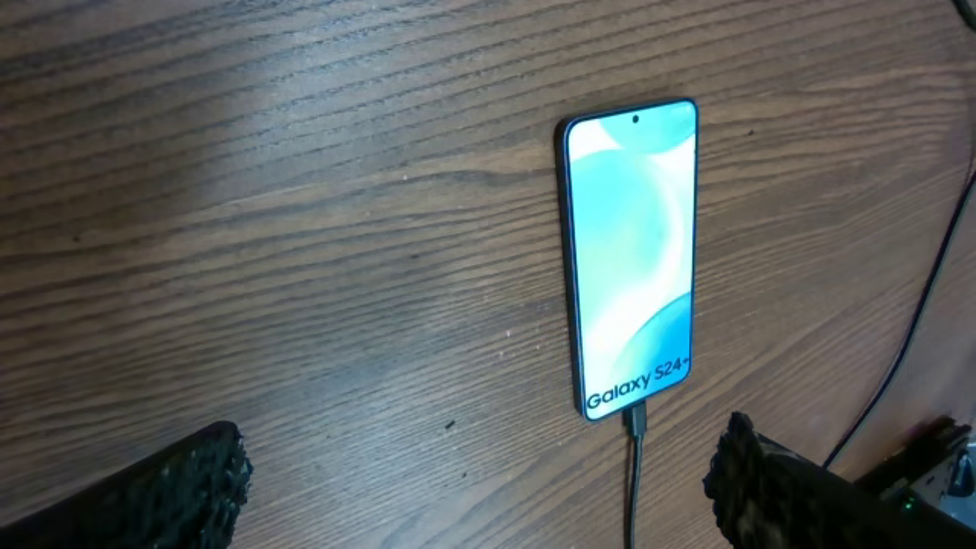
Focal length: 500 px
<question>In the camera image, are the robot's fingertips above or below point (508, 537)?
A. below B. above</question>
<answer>B</answer>
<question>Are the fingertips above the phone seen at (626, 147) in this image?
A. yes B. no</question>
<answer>B</answer>
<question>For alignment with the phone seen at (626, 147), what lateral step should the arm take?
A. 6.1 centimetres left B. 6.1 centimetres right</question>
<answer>B</answer>
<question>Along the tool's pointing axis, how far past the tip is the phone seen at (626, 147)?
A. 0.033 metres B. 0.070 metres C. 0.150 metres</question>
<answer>C</answer>
